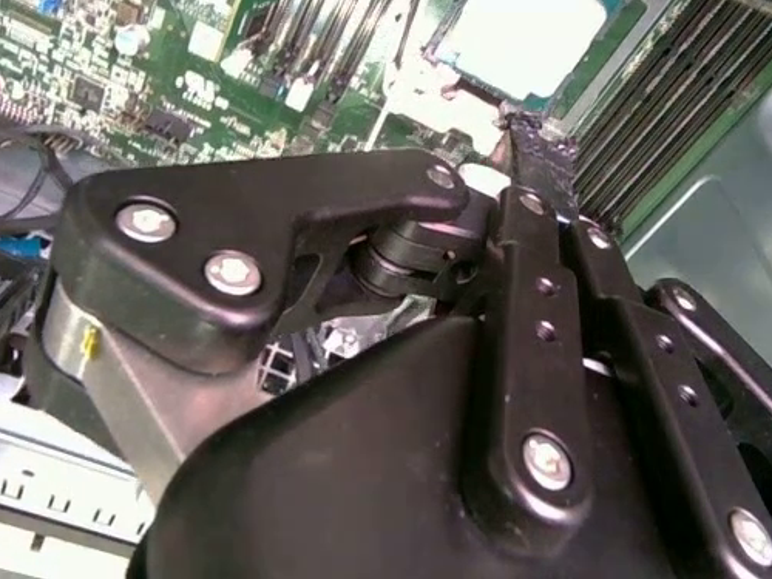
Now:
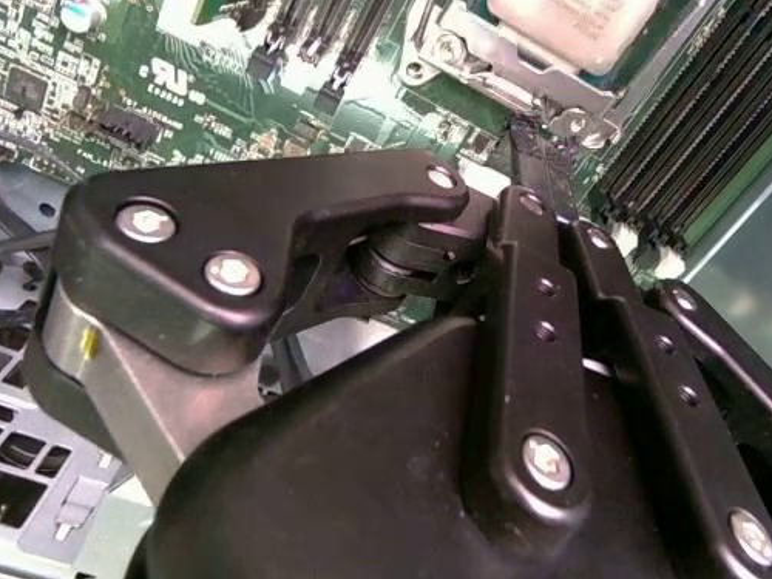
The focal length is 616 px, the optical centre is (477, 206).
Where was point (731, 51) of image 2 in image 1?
[658, 76]
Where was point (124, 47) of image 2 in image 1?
[164, 63]
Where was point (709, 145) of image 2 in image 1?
[642, 152]
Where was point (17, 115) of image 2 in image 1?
[81, 113]
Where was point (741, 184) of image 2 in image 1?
[671, 183]
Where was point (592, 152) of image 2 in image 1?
hidden
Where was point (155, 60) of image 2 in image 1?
[188, 74]
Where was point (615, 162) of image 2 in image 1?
hidden
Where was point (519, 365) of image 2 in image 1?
on the gripper
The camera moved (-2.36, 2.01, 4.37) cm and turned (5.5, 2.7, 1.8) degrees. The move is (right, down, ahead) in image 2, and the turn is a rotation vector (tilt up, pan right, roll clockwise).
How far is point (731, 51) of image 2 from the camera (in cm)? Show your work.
Same point in image 1: (658, 76)
Lens distortion: small
With the camera's turn undone = (658, 76) rotated by (-5.5, -2.7, -1.8) degrees = (621, 133)
Shift in x = 621 - 731 = -110 px
Pixels from centre = 621 - 477 = 144 px
Depth = (focal length * move right - pixels from centre * move ahead) / shift = (616 * (-2.36) - 144 * 4.37) / (-110) = (-1453.76 - 629.28) / (-110) = -2083.04 / (-110) = 18.9 cm
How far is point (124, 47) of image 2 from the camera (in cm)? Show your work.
Same point in image 1: (164, 63)
Lens distortion: small
With the camera's turn undone = (164, 63) rotated by (-5.5, -2.7, -1.8) degrees = (129, 132)
Shift in y = 132 - 47 = 85 px
Pixels from centre = 132 - 206 = -74 px
Depth = (focal length * move down - pixels from centre * move ahead) / shift = (616 * 2.01 - (-74) * 4.37) / 85 = (1238.16 - (-323.38)) / 85 = 1561.54 / 85 = 18.4 cm
